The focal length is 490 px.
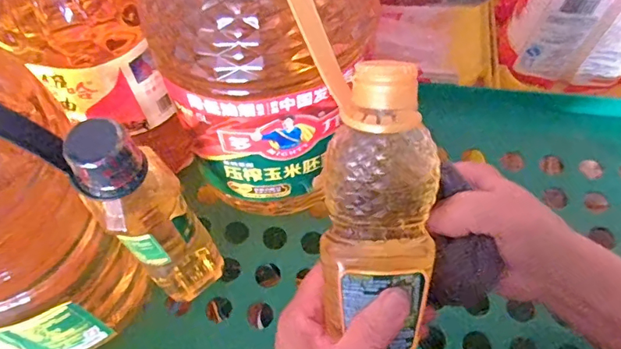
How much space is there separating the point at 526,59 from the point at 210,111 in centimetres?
39.6

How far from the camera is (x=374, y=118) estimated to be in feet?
0.827

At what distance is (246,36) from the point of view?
0.977 ft

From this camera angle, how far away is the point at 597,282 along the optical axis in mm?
309

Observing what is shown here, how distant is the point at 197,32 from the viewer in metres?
0.298

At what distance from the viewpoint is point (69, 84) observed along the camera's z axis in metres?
0.386

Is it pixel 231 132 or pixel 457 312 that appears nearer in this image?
pixel 231 132

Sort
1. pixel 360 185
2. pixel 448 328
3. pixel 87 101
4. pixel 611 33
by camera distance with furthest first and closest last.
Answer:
pixel 611 33 → pixel 448 328 → pixel 87 101 → pixel 360 185

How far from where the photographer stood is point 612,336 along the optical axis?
31.5 centimetres

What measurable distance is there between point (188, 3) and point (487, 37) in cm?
45.5

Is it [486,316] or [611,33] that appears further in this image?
[611,33]

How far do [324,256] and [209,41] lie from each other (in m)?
0.148

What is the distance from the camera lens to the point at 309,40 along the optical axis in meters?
0.275

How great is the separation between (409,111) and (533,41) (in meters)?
0.357

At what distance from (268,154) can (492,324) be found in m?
0.266

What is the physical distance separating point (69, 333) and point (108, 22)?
0.786ft

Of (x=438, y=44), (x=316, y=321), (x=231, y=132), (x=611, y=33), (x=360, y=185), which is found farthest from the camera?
(x=438, y=44)

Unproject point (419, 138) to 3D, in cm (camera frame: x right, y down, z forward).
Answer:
(5.8, -1.9, 26.2)

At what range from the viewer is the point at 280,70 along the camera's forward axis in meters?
0.310

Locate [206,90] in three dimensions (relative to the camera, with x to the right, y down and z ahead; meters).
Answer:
(-0.069, -0.055, 0.322)

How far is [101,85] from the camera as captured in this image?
1.271ft

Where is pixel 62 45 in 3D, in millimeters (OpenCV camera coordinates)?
(-176, -91, 345)

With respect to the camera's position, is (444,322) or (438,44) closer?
(444,322)
